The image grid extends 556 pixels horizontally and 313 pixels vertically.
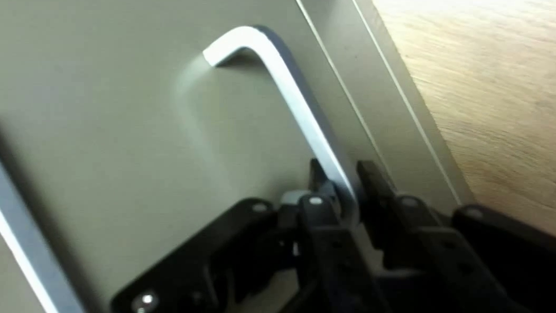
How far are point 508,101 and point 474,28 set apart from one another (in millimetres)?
62

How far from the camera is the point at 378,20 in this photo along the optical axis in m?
0.325

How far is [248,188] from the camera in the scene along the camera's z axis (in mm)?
162

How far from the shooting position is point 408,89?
1.055 feet

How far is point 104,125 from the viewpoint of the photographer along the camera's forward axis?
127 millimetres

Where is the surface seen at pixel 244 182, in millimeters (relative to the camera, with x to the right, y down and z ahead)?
(-14, 11, 162)

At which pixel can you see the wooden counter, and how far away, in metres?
(521, 91), 0.299 metres

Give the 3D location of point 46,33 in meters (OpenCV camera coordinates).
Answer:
(-0.075, -0.040, 0.122)

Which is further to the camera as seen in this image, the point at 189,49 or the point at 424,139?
the point at 424,139

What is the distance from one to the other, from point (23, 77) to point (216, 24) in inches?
3.48

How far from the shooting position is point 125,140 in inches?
5.16

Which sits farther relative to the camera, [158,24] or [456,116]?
[456,116]

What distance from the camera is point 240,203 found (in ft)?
0.404

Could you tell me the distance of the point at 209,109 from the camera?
0.525 feet

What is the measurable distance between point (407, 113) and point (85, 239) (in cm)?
25.2

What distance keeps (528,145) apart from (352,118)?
0.165 metres

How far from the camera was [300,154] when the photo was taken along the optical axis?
0.191m

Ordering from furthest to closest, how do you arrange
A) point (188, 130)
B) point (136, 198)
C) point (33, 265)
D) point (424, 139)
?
1. point (424, 139)
2. point (188, 130)
3. point (136, 198)
4. point (33, 265)
